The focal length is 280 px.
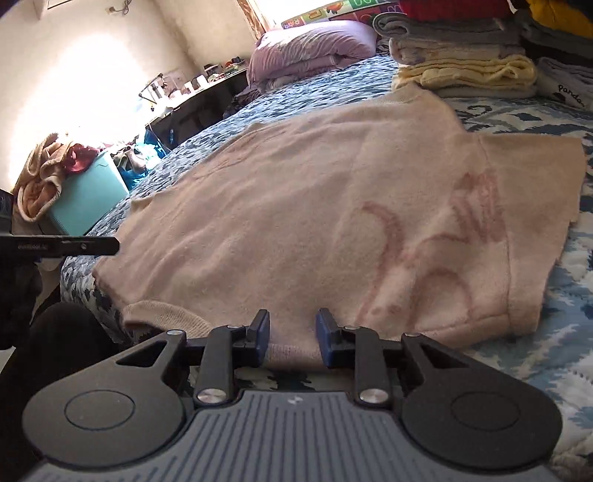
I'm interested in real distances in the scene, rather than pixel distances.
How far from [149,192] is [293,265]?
1.770 ft

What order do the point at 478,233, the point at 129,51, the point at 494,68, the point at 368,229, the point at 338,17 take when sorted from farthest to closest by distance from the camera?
the point at 129,51 → the point at 338,17 → the point at 494,68 → the point at 368,229 → the point at 478,233

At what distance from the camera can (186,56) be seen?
1884mm

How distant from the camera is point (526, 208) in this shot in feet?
0.42

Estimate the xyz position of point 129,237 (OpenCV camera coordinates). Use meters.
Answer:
(-0.251, -0.021, 0.370)

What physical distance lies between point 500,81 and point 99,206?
1.57m

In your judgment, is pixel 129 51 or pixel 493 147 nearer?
pixel 493 147

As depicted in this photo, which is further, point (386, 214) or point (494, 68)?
point (494, 68)

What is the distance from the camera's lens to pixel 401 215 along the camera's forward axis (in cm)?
18.0

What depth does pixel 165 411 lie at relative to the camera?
0.157 ft

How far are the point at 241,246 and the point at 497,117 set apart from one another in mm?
338

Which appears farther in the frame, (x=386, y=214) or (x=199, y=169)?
(x=199, y=169)

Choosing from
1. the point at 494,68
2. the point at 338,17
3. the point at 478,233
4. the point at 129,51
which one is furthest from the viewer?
the point at 129,51

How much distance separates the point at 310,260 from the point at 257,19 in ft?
7.11

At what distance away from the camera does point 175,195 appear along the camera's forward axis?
41.3cm

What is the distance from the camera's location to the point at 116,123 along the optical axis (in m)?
1.41

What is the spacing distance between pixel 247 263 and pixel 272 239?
0.091 ft

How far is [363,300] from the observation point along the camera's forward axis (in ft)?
0.49

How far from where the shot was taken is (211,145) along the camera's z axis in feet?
2.34

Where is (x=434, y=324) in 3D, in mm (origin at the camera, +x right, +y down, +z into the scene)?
(68, 35, 117)

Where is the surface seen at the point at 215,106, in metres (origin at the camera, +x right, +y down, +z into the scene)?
(-0.691, -1.279, 2.142)

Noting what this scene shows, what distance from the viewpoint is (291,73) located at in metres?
1.22

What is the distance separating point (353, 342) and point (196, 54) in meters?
2.64
